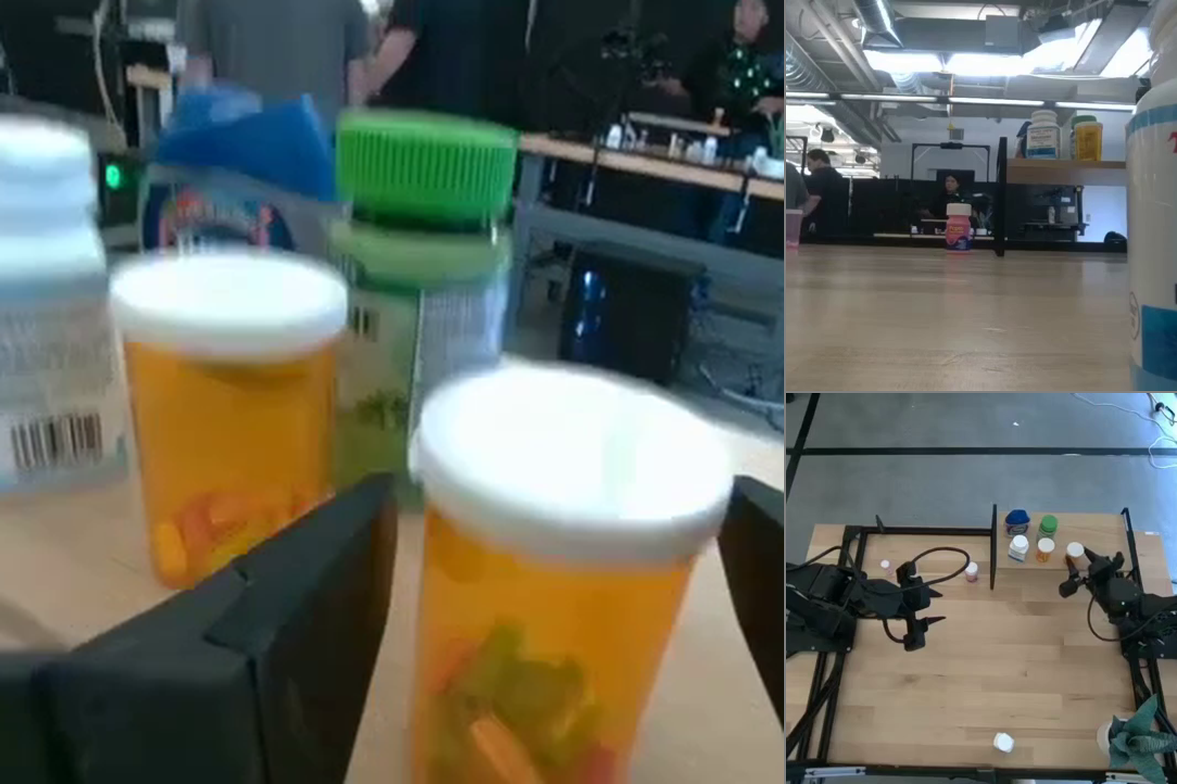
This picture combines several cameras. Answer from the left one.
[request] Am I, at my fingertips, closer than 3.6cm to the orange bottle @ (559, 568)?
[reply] yes
